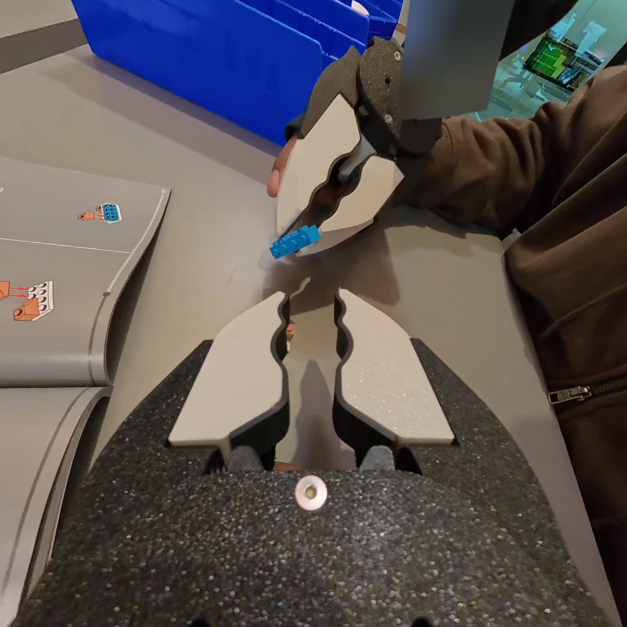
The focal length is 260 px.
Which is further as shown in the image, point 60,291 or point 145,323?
point 145,323

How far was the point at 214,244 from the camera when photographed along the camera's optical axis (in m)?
0.217

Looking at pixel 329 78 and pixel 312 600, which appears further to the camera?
pixel 329 78

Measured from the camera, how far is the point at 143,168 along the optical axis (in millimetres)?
239

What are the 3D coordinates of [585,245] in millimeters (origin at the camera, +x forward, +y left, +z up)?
(233, -240, 60)

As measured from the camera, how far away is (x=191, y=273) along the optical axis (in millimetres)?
197

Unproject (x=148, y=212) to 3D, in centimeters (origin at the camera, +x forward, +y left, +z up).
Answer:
(20.9, 13.1, 8.0)

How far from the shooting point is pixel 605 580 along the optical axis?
16.5cm

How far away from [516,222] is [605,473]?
284 mm

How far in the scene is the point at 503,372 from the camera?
0.232 metres

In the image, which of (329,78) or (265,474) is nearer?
(265,474)

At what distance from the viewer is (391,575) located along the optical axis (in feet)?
0.132

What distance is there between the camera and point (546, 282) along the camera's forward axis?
0.853ft

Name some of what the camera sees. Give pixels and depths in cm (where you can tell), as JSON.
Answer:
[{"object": "assembly", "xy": [290, 333]}, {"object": "open instruction booklet", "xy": [68, 271], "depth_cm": 14.8}, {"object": "blue brick", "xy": [294, 241], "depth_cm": 14.9}]

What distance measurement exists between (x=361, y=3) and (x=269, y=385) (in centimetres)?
101.7

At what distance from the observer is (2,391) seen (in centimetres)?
12.2

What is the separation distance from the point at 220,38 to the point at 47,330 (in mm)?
302

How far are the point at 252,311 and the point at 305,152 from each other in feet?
0.342
